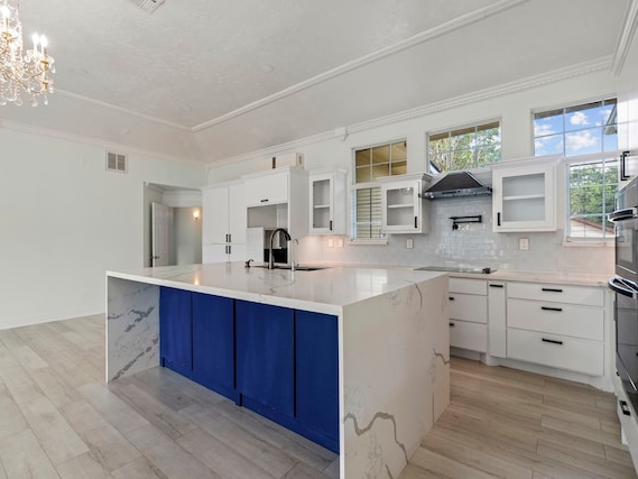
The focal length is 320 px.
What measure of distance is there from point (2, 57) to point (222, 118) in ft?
9.44

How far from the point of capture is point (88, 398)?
2.36 m

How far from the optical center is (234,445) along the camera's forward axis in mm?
1847

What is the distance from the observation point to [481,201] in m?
3.63

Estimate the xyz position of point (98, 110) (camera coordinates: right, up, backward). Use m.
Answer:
(-3.19, 1.86, -4.51)

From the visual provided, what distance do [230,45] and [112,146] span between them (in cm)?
321

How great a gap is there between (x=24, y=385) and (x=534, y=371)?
4.40 m

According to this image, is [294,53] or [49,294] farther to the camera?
[49,294]

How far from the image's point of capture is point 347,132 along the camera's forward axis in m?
4.69

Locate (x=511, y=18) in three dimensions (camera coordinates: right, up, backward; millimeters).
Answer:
(1652, 1897, -2804)

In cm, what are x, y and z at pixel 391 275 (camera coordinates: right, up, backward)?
(50, -25, -222)

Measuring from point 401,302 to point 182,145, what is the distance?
218 inches

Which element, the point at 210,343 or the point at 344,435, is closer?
the point at 344,435

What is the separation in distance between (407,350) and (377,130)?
11.4 ft

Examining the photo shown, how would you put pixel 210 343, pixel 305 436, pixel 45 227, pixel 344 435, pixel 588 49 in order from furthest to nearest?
1. pixel 45 227
2. pixel 588 49
3. pixel 210 343
4. pixel 305 436
5. pixel 344 435

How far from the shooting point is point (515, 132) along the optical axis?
11.4ft

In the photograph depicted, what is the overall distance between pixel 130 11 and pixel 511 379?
4.66 m

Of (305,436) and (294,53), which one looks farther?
(294,53)

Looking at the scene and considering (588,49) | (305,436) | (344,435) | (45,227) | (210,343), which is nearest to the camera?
(344,435)

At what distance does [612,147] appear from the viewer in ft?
9.99

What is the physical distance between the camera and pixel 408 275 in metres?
2.21

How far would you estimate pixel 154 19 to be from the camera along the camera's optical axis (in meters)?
2.91

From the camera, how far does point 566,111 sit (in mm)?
3284
